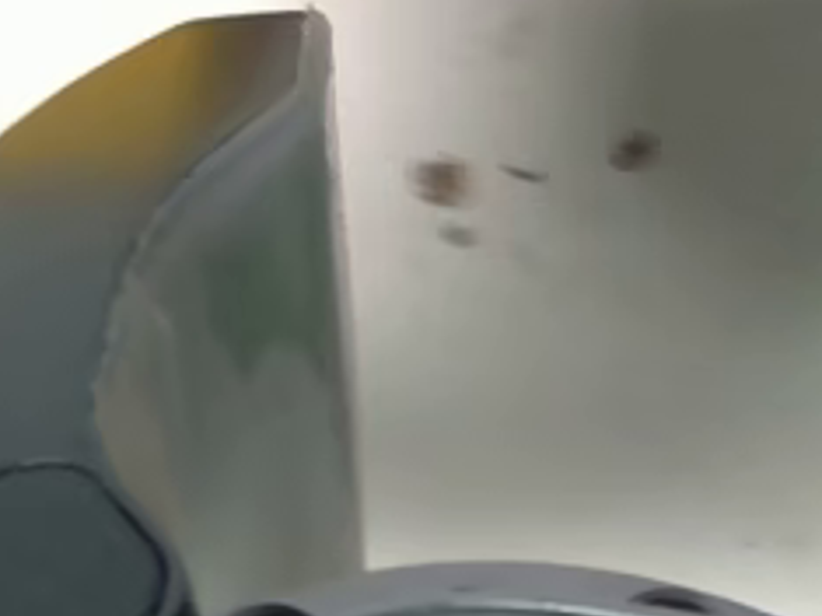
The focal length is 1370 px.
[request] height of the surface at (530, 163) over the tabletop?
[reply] roughly 0.0 inches
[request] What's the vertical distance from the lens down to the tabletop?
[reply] roughly 9.5 inches
